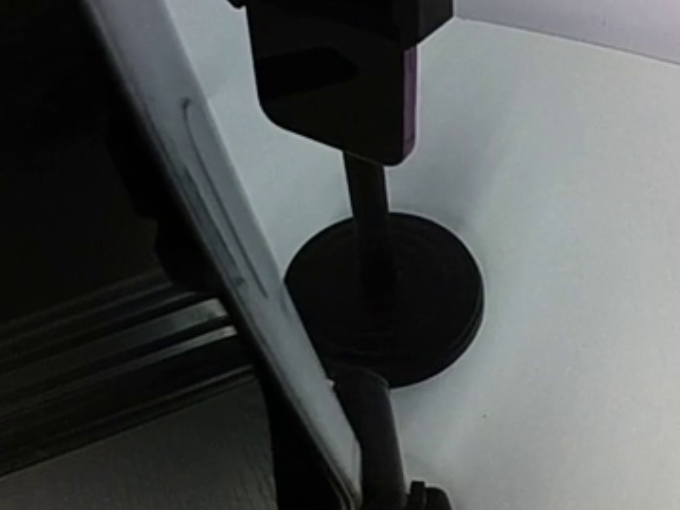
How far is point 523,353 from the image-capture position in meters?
0.33

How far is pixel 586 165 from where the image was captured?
412mm

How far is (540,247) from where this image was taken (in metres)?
0.37

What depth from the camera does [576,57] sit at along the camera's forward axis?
1.621ft

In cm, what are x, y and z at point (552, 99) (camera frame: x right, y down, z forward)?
(16.0, -11.6, 46.3)

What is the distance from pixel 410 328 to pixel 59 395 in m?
0.27

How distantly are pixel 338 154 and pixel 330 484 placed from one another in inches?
15.06

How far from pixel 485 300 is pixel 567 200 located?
0.313 feet

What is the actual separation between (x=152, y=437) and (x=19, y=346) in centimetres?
1.9

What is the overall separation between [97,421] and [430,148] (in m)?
0.39

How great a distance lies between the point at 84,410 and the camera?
0.07 meters

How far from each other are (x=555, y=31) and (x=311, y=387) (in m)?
0.56

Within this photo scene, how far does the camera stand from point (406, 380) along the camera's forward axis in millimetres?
325

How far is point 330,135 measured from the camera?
250 millimetres

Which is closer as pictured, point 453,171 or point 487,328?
point 487,328

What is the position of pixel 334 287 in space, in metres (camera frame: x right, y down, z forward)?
(-0.003, 0.017, 0.354)

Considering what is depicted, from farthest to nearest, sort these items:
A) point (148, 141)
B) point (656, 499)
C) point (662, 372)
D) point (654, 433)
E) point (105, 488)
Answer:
point (662, 372), point (654, 433), point (656, 499), point (105, 488), point (148, 141)

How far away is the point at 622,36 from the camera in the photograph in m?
0.51

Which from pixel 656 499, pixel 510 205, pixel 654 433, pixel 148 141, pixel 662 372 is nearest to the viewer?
pixel 148 141

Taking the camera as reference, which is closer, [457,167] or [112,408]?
[112,408]

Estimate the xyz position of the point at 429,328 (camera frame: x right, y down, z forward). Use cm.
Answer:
(4.6, 3.8, 33.2)

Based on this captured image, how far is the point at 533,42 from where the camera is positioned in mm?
515

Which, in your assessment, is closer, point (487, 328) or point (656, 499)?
point (656, 499)
